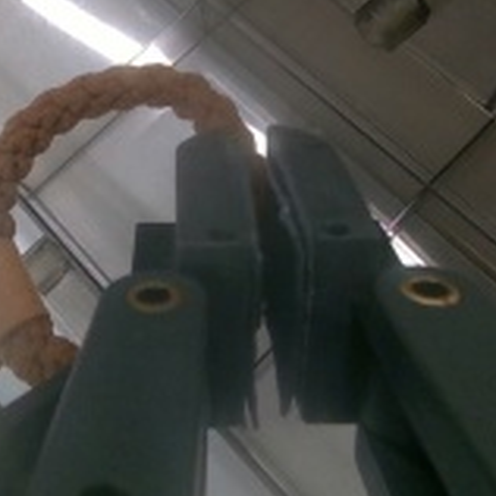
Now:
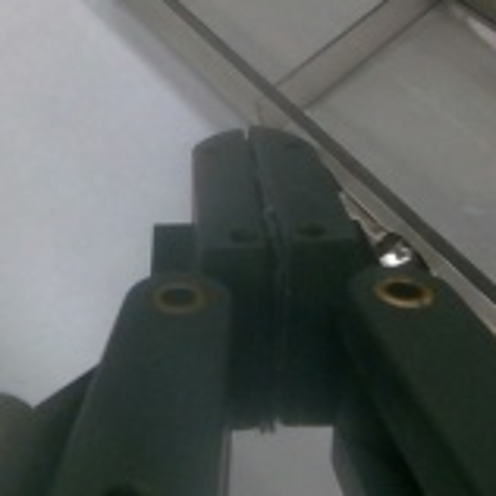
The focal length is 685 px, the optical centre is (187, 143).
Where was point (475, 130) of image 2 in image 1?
hidden
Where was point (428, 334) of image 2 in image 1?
on the gripper
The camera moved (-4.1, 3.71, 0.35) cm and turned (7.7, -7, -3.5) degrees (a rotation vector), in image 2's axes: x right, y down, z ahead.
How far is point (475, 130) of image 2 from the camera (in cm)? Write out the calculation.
Same point in image 1: hidden, so can't triangulate
Depth ≈ 16.5 cm
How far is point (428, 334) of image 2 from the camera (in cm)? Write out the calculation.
Same point in image 1: it moves with the camera, so can't triangulate
Depth ≈ 6.2 cm
